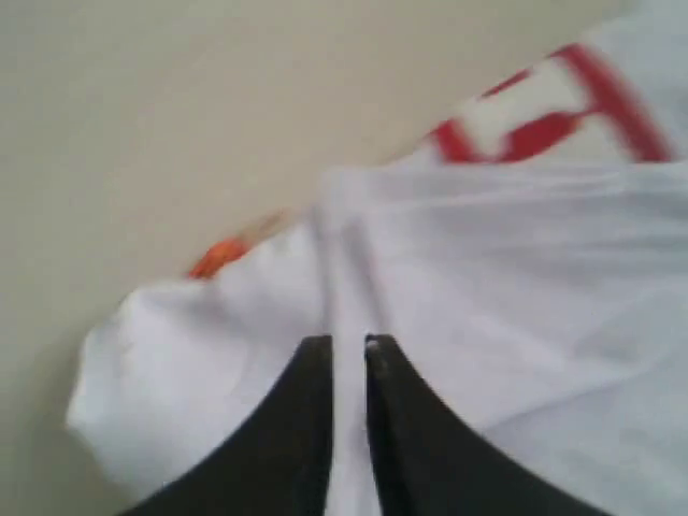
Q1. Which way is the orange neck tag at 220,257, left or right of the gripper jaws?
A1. Left

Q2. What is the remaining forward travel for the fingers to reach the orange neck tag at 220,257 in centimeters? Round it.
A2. Approx. 14 cm

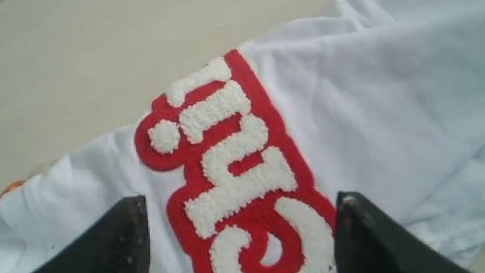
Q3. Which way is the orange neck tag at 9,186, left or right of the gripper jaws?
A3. Left

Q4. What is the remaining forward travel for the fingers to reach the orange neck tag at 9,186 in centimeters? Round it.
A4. Approx. 18 cm

